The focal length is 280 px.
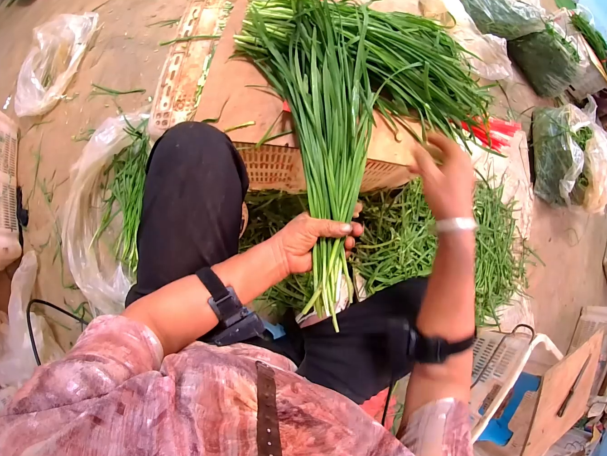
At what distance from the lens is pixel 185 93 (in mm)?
420

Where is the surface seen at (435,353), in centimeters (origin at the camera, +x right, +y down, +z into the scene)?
(15.3, 14.9, 27.7)

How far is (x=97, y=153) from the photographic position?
2.026 ft

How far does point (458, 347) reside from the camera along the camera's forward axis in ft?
0.881

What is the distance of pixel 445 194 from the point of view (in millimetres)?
283

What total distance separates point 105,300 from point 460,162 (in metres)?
0.834

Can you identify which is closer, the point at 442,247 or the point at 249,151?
the point at 442,247

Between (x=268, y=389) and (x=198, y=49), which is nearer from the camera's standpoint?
(x=268, y=389)

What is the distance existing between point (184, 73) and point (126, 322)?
0.424 metres

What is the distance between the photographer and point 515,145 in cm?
94.2

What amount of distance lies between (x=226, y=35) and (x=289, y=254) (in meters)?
0.419

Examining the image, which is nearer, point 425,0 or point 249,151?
point 249,151

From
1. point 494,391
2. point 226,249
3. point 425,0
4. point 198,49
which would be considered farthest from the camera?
point 425,0

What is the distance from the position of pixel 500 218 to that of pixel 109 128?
1362mm

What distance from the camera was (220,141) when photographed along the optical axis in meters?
0.341

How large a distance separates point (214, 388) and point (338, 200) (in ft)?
0.924

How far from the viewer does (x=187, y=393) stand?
0.577 feet

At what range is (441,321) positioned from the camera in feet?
0.916

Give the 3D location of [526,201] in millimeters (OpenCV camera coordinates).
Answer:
(980, -123, 933)

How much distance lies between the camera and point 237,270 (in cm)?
33.5

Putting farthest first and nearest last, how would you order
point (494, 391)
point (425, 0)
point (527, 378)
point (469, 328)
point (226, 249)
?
point (425, 0)
point (527, 378)
point (494, 391)
point (226, 249)
point (469, 328)

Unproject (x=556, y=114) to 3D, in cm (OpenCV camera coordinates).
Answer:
(112.7, -52.9, 77.9)

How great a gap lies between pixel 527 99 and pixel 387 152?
4.374 ft
